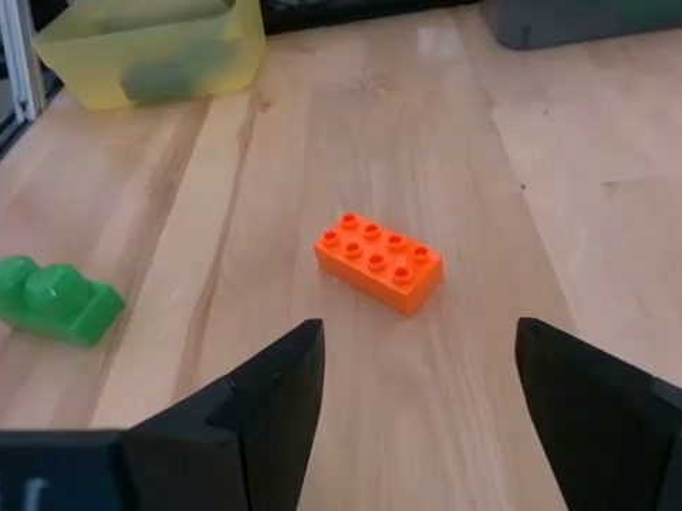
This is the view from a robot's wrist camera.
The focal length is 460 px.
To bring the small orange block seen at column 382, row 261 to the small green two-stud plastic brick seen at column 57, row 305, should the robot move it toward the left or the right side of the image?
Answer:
Left.
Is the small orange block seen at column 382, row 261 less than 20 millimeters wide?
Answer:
Nope.
